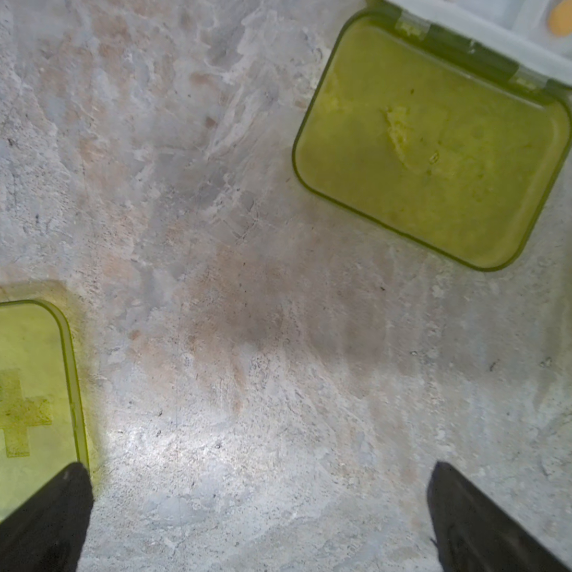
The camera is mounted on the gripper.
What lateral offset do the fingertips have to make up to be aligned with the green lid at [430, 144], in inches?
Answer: 2.9 in to the right
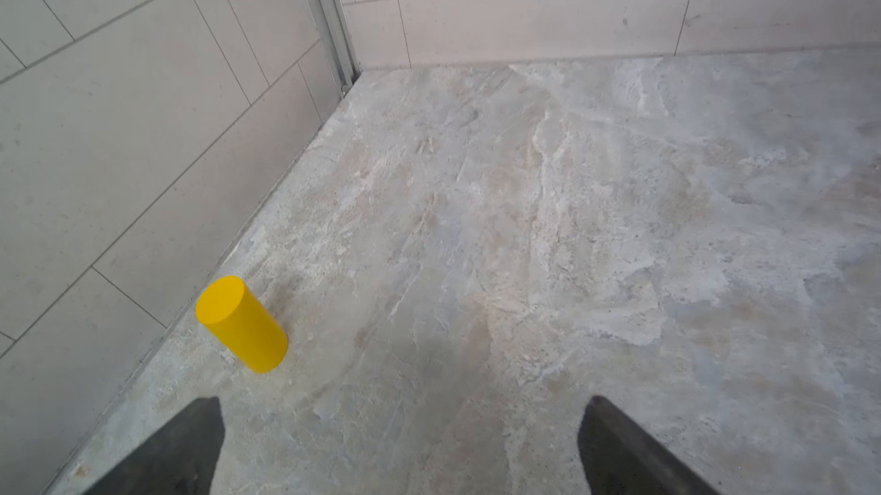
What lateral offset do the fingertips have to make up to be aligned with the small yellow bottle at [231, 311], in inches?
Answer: 3.7 in to the left
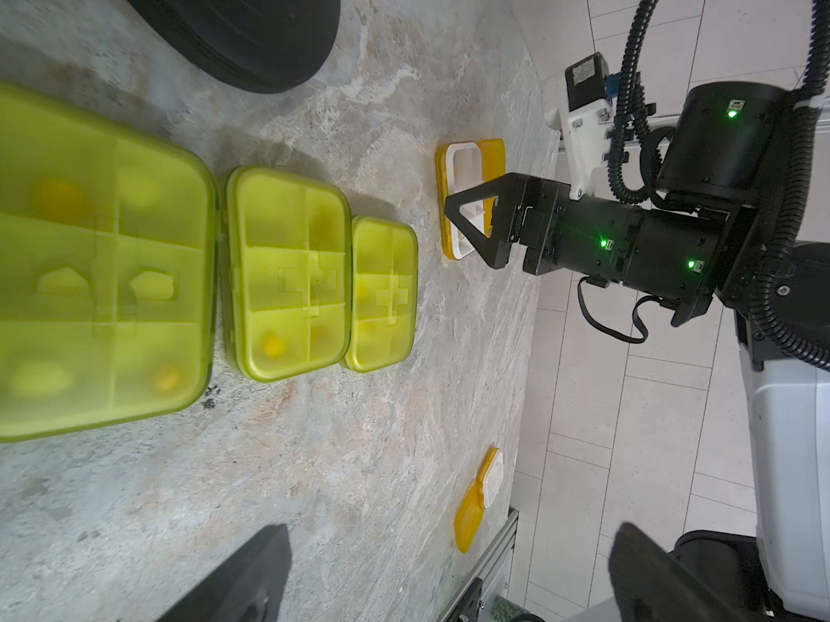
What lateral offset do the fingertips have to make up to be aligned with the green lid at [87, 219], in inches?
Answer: 4.5 in to the left
